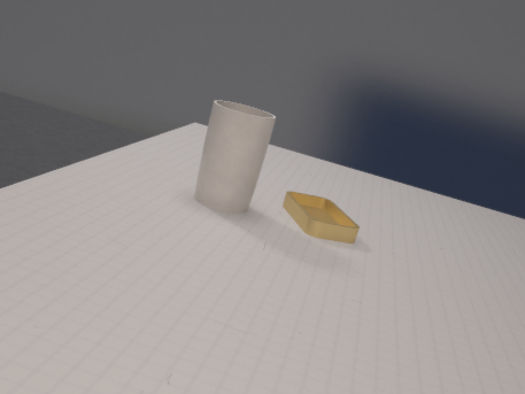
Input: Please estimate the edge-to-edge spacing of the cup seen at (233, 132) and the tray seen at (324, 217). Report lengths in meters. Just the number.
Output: 0.048
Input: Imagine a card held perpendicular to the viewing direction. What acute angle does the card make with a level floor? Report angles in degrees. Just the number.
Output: 76
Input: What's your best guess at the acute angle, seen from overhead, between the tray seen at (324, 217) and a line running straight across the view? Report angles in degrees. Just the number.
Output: 76
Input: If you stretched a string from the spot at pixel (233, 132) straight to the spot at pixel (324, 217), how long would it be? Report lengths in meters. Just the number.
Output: 0.153
